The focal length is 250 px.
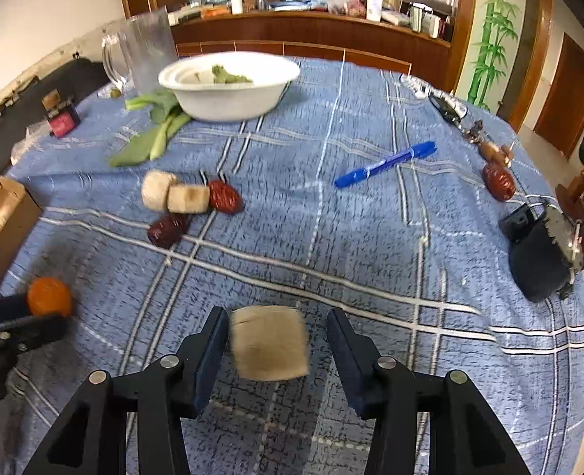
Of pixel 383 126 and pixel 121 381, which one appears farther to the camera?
pixel 383 126

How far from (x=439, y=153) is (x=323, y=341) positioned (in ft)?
0.73

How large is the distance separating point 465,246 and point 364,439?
0.15 metres

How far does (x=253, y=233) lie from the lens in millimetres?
162

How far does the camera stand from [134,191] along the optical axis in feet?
0.61

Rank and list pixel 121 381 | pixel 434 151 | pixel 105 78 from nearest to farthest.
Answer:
pixel 121 381
pixel 434 151
pixel 105 78

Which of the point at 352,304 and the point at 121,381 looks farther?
the point at 352,304

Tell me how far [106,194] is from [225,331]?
0.593 feet

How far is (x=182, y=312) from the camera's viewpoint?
0.13m

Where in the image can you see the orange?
(49, 297)

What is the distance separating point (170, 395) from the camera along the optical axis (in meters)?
0.06

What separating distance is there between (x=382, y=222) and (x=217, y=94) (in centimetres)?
17.8

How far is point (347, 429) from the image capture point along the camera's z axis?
0.10 metres

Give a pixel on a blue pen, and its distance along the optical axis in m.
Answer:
[386, 165], 0.201 m

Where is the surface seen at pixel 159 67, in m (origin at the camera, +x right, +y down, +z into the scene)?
(-0.185, -0.249, 0.266)

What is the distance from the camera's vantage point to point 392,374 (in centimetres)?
6.8

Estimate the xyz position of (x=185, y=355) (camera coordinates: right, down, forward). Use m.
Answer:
(-0.037, 0.041, 0.076)

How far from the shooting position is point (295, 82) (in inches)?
12.07

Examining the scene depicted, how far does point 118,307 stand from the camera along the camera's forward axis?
12.8cm
